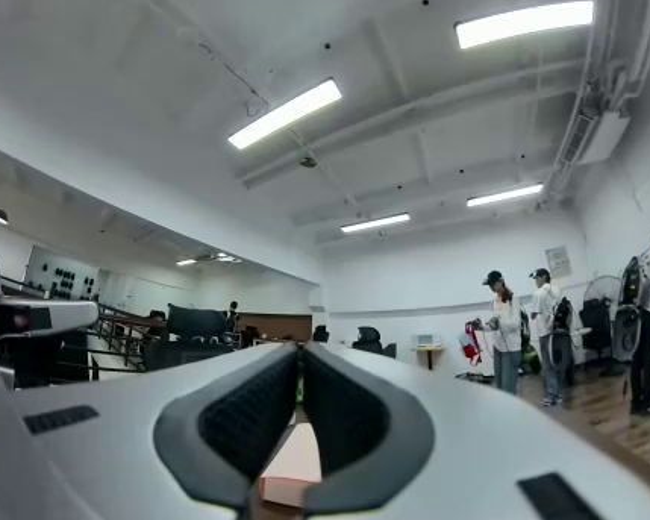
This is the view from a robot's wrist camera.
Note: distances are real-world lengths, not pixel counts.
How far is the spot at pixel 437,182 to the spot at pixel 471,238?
About 151 cm.
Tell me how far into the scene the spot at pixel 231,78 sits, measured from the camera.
About 180 cm.
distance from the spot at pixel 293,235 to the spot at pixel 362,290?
About 197 cm.
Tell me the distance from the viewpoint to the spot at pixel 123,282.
About 411 cm.
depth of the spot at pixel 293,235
About 478 cm.
